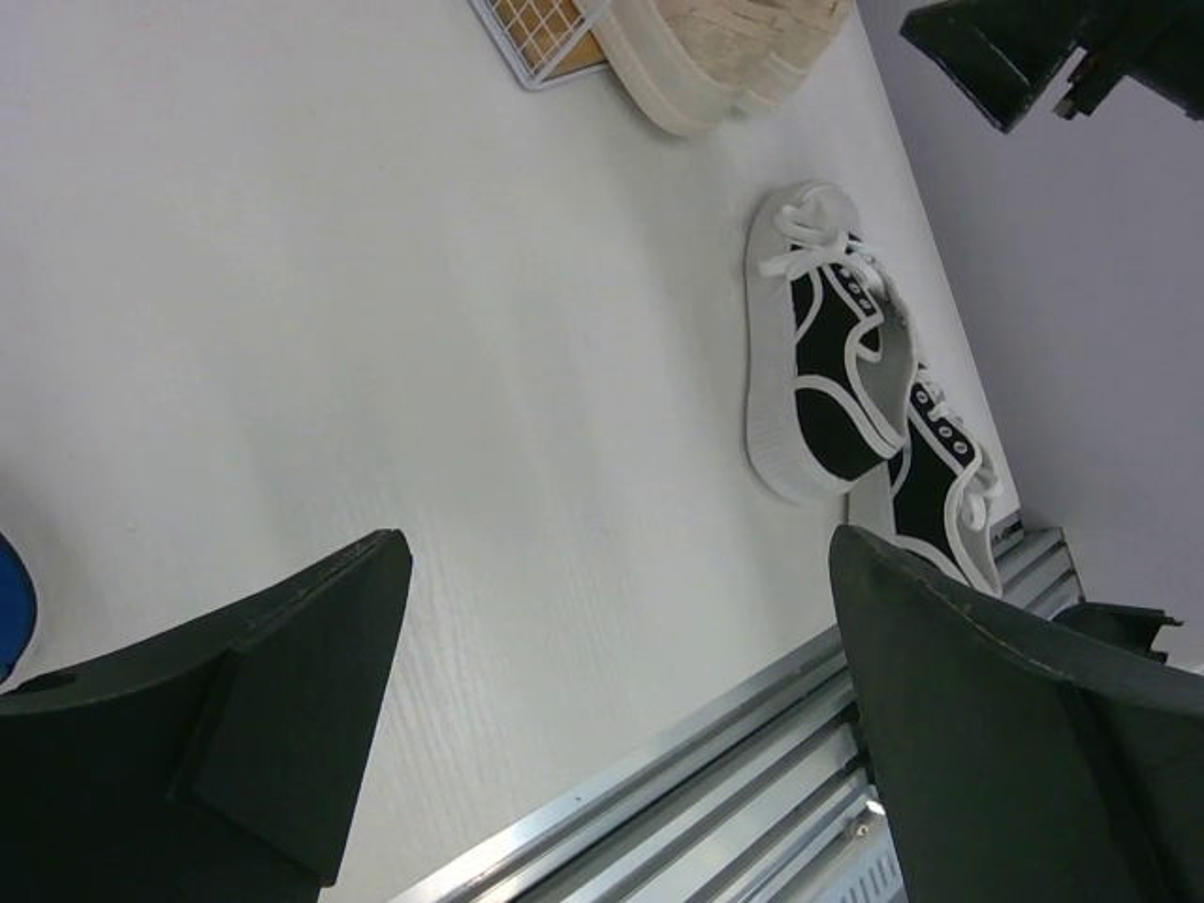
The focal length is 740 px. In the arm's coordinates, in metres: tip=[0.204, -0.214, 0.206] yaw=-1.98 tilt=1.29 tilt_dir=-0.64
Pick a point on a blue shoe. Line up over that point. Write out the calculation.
Blue shoe: at (19, 602)
Going straight down, the gripper lands at: (325, 625)
Error right in the image: about -0.097 m
Error up in the image: about -0.004 m
Image right, in the arm's axes = (cos(yaw), sin(yaw)) = (cos(-1.98), sin(-1.98)) = (-0.398, -0.917)
Image up, in the arm's axes = (-sin(yaw), cos(yaw)) = (0.917, -0.398)
Move = error right * image right + error up * image up = -0.097 * (-0.398, -0.917) + (-0.004) * (0.917, -0.398) = (0.035, 0.091) m
Target = tip + move = (0.204, -0.214) + (0.035, 0.091) = (0.239, -0.123) m
Distance to move = sqrt(0.035^2 + 0.091^2) = 0.097 m
Lined up before moving (within 0.02 m)? 0.097 >= 0.02, so no
